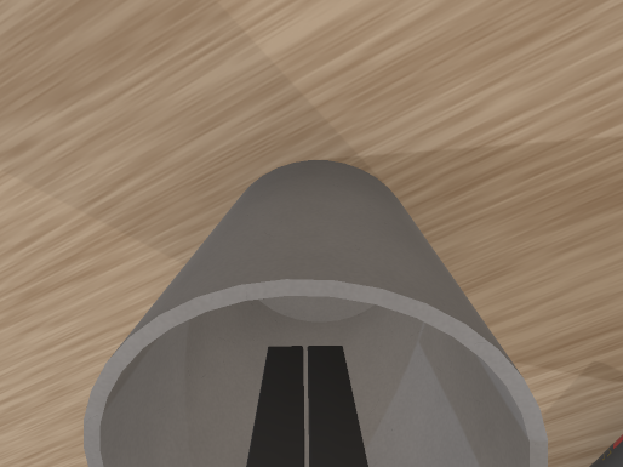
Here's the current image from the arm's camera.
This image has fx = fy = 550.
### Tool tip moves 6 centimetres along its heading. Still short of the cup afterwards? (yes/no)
no

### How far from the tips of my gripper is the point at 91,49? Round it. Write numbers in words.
ten centimetres

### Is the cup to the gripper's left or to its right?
right

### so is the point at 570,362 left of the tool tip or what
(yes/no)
no

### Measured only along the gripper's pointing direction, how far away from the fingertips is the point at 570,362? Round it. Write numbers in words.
six centimetres

